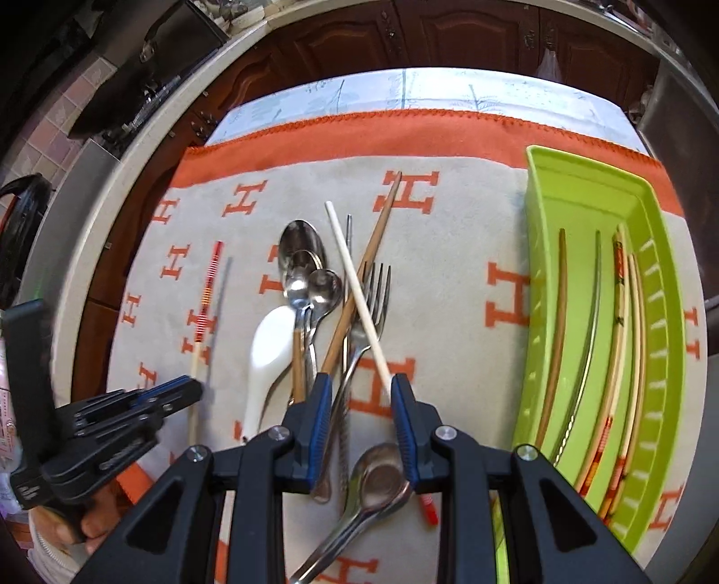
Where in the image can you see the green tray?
[665, 342]

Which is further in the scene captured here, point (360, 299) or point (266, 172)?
point (266, 172)

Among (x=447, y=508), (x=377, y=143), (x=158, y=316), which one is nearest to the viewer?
(x=447, y=508)

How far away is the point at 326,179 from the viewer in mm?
222

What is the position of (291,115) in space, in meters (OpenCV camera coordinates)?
(-0.091, -0.257, 0.288)

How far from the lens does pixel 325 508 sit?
14.7 centimetres

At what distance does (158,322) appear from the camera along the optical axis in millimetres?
241

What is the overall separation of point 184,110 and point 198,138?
71mm

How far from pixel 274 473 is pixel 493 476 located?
62mm

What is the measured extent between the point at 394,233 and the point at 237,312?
0.139m

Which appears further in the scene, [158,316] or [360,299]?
[158,316]

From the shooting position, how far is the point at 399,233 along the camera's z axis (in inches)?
7.34

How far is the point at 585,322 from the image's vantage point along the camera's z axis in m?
0.132

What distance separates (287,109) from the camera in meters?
0.298

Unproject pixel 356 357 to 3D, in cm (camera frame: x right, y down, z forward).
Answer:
(-0.3, 3.0, 16.8)

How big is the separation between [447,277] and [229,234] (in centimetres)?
20.3

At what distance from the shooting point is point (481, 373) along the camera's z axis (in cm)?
14.7

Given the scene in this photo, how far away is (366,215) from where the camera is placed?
7.81 inches
